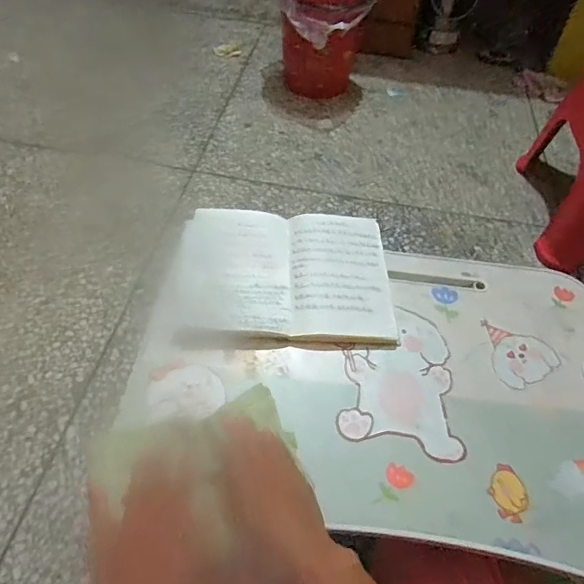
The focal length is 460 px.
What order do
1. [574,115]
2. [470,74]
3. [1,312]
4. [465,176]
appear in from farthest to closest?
[470,74]
[465,176]
[574,115]
[1,312]

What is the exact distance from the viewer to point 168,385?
502 millimetres

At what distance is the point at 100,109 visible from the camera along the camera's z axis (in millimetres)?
1152

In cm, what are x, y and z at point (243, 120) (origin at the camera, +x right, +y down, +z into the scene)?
(-13.1, -46.1, 121.3)

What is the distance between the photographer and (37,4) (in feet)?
4.628

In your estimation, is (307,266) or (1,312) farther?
(1,312)

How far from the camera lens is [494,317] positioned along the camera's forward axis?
1.981 ft

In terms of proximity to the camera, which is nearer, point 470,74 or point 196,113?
point 196,113

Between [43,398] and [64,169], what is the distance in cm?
56.0

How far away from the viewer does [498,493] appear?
470 millimetres

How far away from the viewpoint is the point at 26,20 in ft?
4.499

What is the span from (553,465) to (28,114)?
4.373ft

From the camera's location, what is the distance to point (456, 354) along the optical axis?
0.567 metres

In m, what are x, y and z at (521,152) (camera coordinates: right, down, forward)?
(0.572, -0.349, 1.145)

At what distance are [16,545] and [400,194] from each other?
3.166ft

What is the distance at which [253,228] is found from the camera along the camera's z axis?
2.135 feet

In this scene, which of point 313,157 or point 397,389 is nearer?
point 397,389

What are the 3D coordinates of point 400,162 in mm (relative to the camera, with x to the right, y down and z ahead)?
(270, -324, 1139)

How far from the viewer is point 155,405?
1.600 ft

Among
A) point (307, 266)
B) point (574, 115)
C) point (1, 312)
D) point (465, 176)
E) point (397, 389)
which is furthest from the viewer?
point (465, 176)

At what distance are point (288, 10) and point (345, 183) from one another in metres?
0.437

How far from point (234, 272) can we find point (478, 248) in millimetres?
621

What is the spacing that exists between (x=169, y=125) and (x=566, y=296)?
0.971 meters
